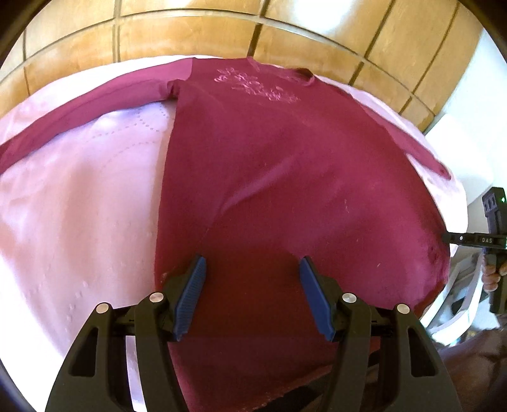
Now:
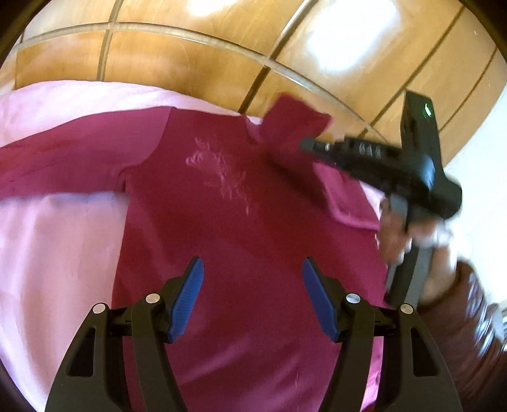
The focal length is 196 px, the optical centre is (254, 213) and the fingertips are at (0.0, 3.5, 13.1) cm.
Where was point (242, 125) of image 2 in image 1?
[252, 62]
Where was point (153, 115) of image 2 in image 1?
[178, 62]
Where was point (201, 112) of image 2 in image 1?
[217, 58]
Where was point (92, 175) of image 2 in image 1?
[141, 93]
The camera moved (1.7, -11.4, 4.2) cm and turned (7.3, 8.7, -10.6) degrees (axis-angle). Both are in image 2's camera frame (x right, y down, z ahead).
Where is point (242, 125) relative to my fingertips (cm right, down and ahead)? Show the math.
Match in image 1: (252, 62)
Lens distortion: too large to triangulate
Depth ~ 28.7 cm
Right of the camera ~ -1.9 cm
Down from the camera ~ -14.0 cm
Offset = (right, down, depth) - fingertips = (-1.9, -14.0, 28.7) - (0.0, 3.5, 13.1) = (-1.9, -17.5, 15.6) cm
Between the fingers? no
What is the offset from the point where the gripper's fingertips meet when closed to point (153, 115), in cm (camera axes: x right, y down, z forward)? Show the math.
Match in image 1: (178, 62)
Lens distortion: too large to triangulate
Depth ~ 21.1 cm
Right of the camera ~ -13.4 cm
Down from the camera ~ -13.1 cm
Offset = (right, down, depth) - fingertips = (-13.4, -13.1, 21.1) - (0.0, 3.5, 13.1) = (-13.4, -16.6, 8.0) cm
Between the fingers? no
